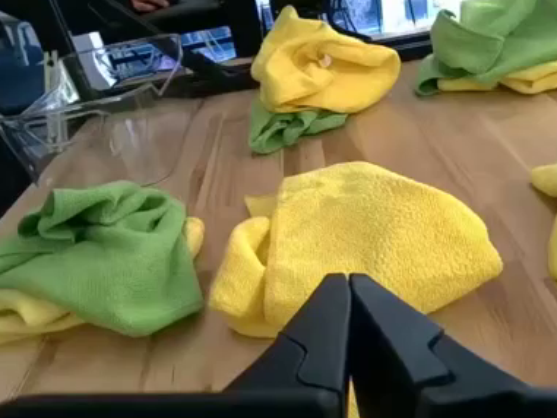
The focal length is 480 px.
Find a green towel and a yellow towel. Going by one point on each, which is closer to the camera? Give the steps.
Green towel: pixel (95, 256), depth: about 34.0 cm
Yellow towel: pixel (319, 70), depth: about 55.4 cm
Compare the depths: 34.0 < 55.4
Closer to the camera: green towel
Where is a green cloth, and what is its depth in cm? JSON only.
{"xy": [527, 27], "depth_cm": 56.4}
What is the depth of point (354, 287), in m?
0.096
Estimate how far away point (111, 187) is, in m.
0.372
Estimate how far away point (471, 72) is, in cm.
57.6
